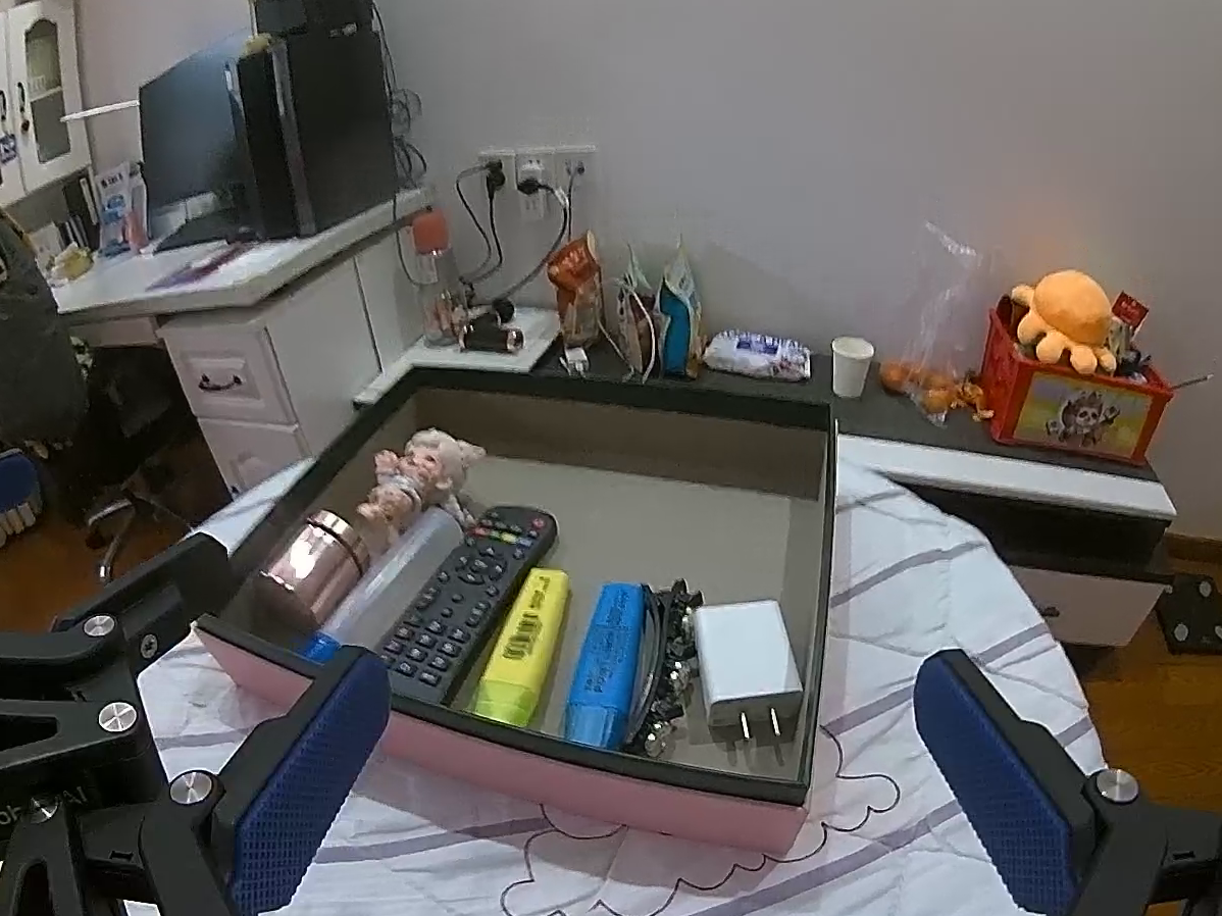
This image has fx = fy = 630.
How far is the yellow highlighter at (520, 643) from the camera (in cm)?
28.1
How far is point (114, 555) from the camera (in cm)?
122.3
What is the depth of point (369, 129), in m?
0.988
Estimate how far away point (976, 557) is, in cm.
32.4
